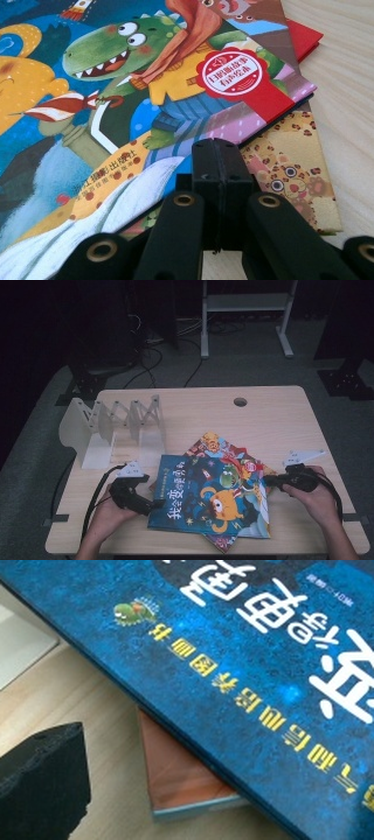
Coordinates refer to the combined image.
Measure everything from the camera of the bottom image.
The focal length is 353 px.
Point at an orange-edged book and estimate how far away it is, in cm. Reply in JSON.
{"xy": [180, 779], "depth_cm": 10.2}
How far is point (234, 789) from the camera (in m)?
0.094
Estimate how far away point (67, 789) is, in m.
0.073
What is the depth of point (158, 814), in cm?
9.7
